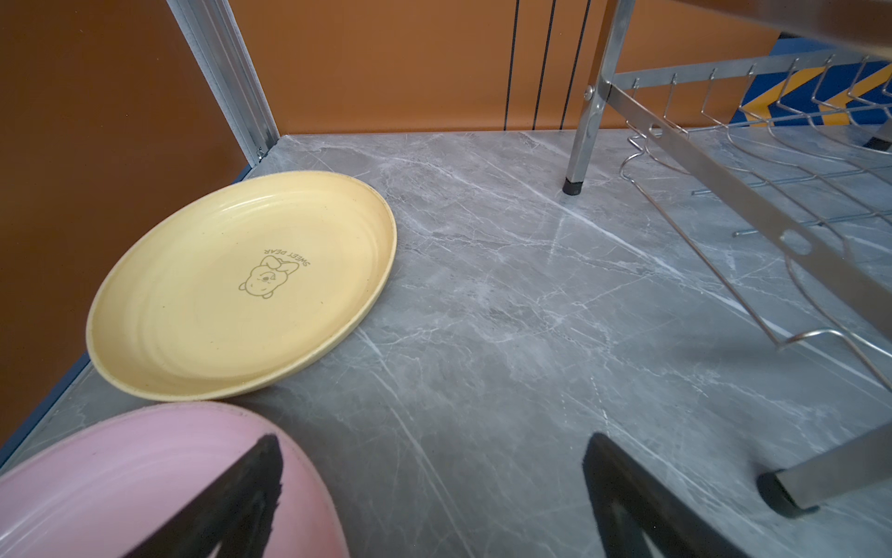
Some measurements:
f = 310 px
For a grab at the centre of this view, which way would the grab be too far relative to the beige plate at x=246, y=285, left or right?
a) left b) right
=> b
Moving the dish rack at x=791, y=184 the least distance sideways to touch a side border, which border, right or left, would it touch?
a) left b) right
=> b
